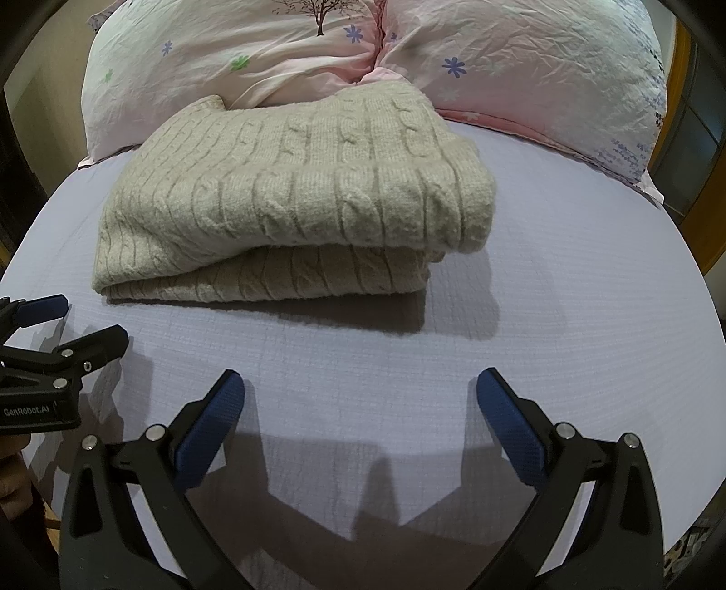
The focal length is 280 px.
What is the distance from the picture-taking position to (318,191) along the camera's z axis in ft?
0.267

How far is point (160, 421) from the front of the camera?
98mm

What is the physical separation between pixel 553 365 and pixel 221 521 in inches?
6.77

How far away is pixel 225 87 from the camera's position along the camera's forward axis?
0.235m

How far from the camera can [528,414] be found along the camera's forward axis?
0.235 ft

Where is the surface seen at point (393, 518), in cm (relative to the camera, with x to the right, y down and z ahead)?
(1.3, 8.2, 8.1)

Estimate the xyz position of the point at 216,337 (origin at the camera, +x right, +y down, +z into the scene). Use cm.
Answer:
(-7.2, 1.6, 12.4)

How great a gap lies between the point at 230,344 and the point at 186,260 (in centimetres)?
4.7

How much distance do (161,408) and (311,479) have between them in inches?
3.18

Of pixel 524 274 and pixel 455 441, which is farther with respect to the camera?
pixel 524 274

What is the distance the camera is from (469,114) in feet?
0.835

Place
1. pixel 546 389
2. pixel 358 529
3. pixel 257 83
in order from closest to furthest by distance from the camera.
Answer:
pixel 358 529 → pixel 546 389 → pixel 257 83

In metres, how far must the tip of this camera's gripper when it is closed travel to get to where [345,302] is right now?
0.040

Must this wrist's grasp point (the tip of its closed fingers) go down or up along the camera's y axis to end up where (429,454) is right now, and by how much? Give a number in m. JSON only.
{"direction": "down", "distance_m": 0.024}

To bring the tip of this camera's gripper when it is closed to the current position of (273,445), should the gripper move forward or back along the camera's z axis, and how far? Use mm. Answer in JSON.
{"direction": "back", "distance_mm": 31}

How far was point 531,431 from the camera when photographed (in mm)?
65

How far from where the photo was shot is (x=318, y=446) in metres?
0.099

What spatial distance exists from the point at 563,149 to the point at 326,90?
327 mm

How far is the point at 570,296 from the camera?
0.137 meters

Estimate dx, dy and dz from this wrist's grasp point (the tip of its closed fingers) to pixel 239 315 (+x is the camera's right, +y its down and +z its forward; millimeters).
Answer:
(-63, -32, 2)

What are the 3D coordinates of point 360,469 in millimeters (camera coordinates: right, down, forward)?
(1, 64, 94)

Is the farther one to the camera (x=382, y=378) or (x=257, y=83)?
(x=257, y=83)

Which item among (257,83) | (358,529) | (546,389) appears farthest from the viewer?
(257,83)

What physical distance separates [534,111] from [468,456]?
0.392 meters

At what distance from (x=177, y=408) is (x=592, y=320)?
0.788 ft

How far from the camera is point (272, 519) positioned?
0.260 feet
